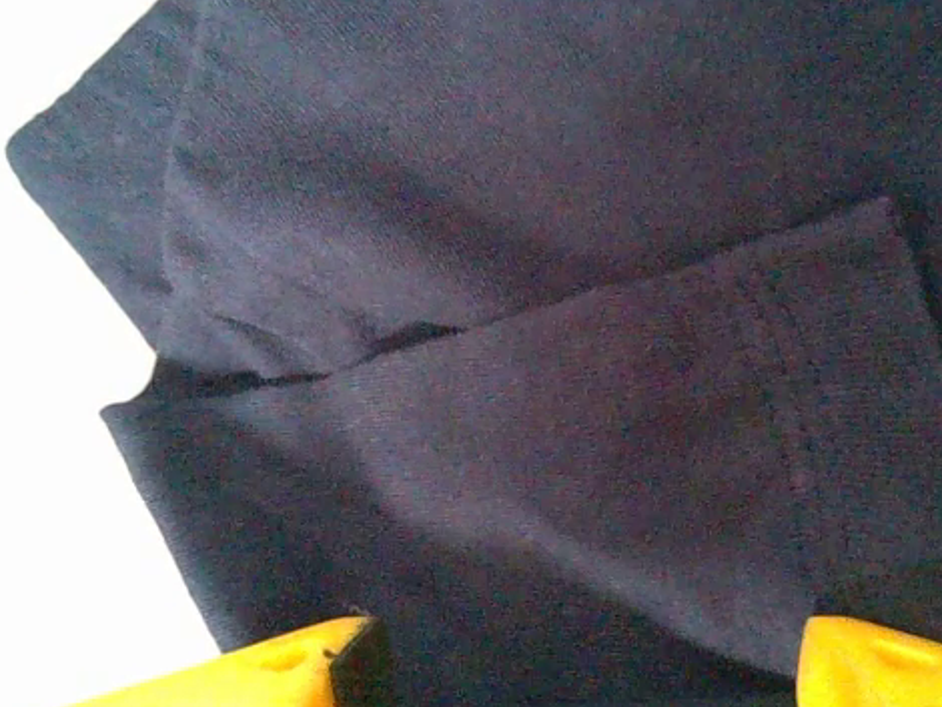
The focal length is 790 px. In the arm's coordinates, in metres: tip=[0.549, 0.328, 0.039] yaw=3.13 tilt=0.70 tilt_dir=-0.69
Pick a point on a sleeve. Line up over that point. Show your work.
Sleeve: pixel (752, 449)
Going straight down, the gripper lands at: (655, 618)
Error right in the picture ≈ 0.014 m
Error up in the picture ≈ 0.024 m
Picture right, in the arm's axes = (cos(yaw), sin(yaw)) = (cos(3.13), sin(3.13)) = (-1.000, 0.012)
Picture up, in the arm's axes = (-sin(yaw), cos(yaw)) = (-0.012, -1.000)
Move = error right * picture right + error up * picture up = 0.014 * (-1.000, 0.012) + 0.024 * (-0.012, -1.000) = (-0.014, -0.024) m
New position = tip + move = (0.549, 0.328) + (-0.014, -0.024) = (0.535, 0.304) m
Distance to move = sqrt((-0.014)^2 + (-0.024)^2) = 0.028 m
Already lined up (within 0.02 m)? 0.028 >= 0.02, so no
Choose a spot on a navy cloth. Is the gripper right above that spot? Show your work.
Navy cloth: pixel (610, 131)
Going straight down, the gripper lands at: (655, 618)
Error right in the picture ≈ -0.004 m
Error up in the picture ≈ 0.064 m
Picture right, in the arm's axes = (cos(yaw), sin(yaw)) = (cos(3.13), sin(3.13)) = (-1.000, 0.012)
Picture up, in the arm's axes = (-sin(yaw), cos(yaw)) = (-0.012, -1.000)
Move = error right * picture right + error up * picture up = -0.004 * (-1.000, 0.012) + 0.064 * (-0.012, -1.000) = (0.003, -0.064) m
New position = tip + move = (0.549, 0.328) + (0.003, -0.064) = (0.552, 0.264) m
Distance to move = sqrt(0.003^2 + (-0.064)^2) = 0.064 m
Lined up (within 0.02 m)? 0.064 >= 0.02, so no
